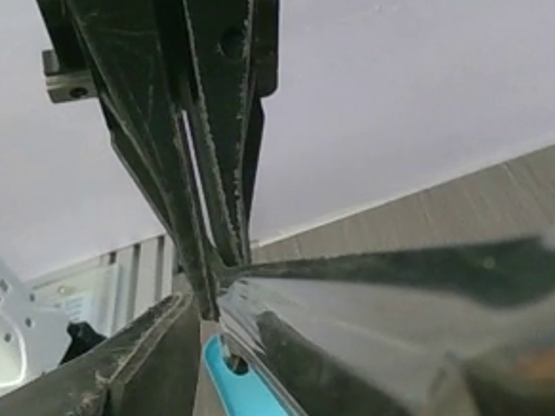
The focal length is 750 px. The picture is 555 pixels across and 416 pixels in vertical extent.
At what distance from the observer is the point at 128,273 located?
81.8 centimetres

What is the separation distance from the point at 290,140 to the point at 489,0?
245 millimetres

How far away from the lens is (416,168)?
82.9 centimetres

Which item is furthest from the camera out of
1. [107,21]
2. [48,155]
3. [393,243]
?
[48,155]

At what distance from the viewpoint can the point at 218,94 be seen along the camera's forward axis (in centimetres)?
21.0

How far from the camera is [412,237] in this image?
2.307 ft

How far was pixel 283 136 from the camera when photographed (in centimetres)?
79.4

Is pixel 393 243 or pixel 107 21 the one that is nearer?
pixel 107 21

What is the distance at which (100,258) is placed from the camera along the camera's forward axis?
0.86m

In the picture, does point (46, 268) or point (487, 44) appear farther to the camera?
point (46, 268)

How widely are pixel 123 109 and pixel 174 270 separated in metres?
0.61

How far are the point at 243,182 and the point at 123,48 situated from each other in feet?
0.21

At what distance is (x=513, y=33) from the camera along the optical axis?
2.436 ft

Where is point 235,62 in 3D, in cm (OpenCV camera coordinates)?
(-1.1, -4.0, 20.8)

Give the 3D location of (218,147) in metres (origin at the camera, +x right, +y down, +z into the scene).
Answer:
(-0.016, -0.017, 0.213)

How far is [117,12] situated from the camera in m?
0.19

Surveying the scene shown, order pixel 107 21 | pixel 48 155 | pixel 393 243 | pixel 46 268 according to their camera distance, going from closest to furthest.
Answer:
pixel 107 21 < pixel 393 243 < pixel 48 155 < pixel 46 268

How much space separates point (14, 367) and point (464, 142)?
0.53 m

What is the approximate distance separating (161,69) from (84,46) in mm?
30

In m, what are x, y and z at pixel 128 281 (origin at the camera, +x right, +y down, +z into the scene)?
(-0.158, 0.079, 0.808)

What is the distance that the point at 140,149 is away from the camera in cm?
21.7

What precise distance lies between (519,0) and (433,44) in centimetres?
9.3
